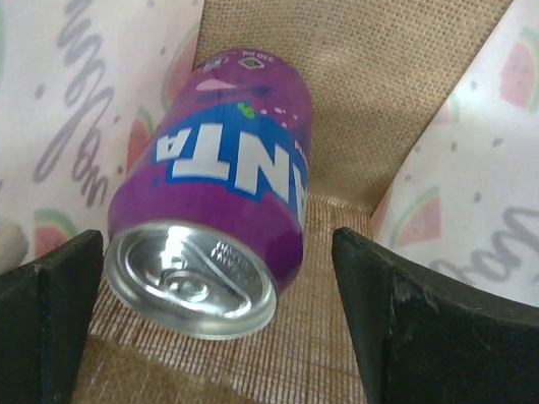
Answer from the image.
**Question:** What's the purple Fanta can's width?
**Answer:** 0.058 metres

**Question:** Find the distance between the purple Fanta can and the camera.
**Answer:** 0.107 metres

